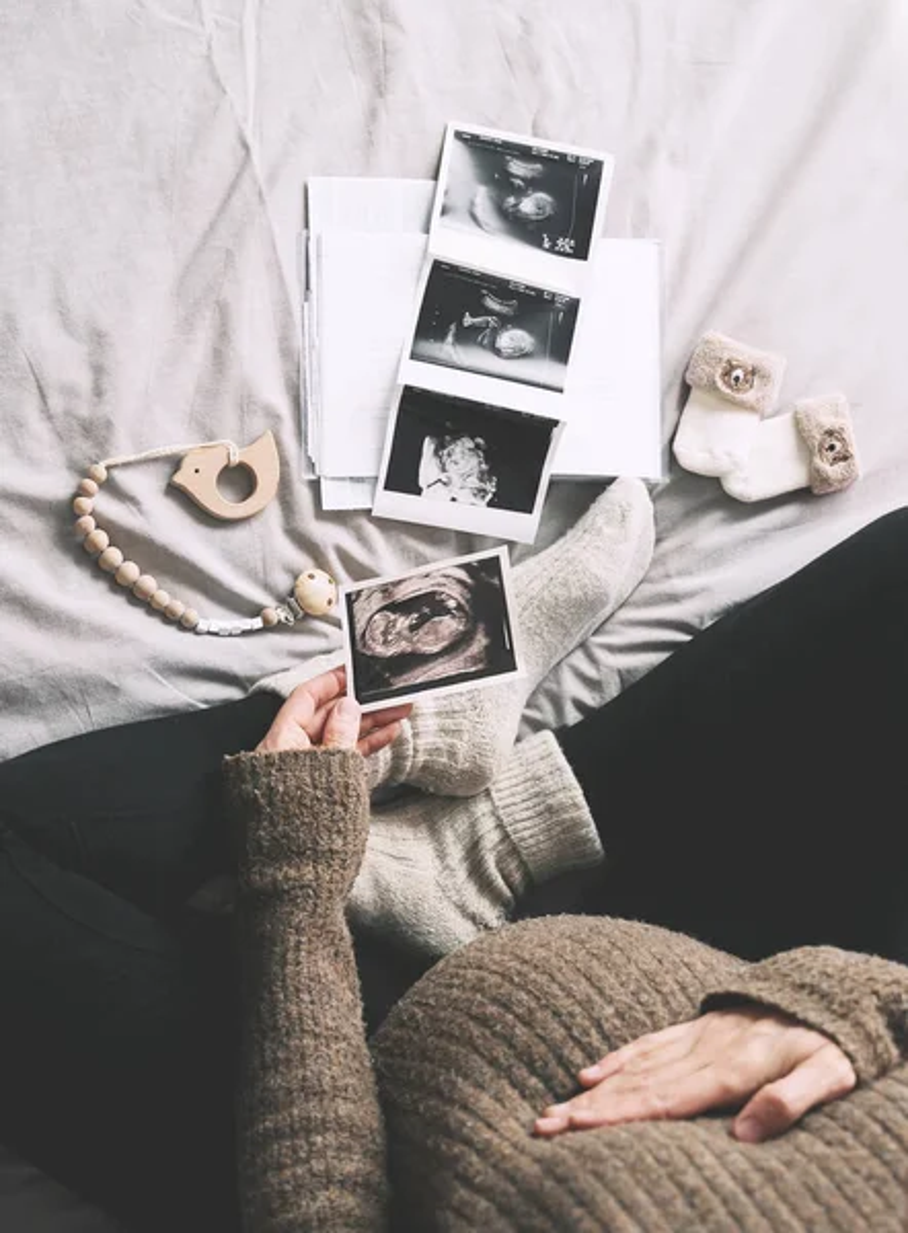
Input: In the real world, how wide is the wooden pacifier clip located at (214, 504) in inches?
Output: It's about 6.6 inches across.
Input: Determine whether the ultrasound photo located at (467, 465) is narrower than 9 inches. Answer yes or no.
Output: Yes.
Input: What would you say the width of the white paper document located at (590, 385) is in inches?
Output: Around 8.5 inches, I'd say.
Input: What is the direct line distance between the wooden pacifier clip located at (214, 504) and the wooden bead garland located at (157, 596) in inches?
Output: Just about 2.6 inches.
Input: Let me know the depth of the white paper document located at (590, 385). (Unit: inches)
Output: The depth is 47.0 inches.
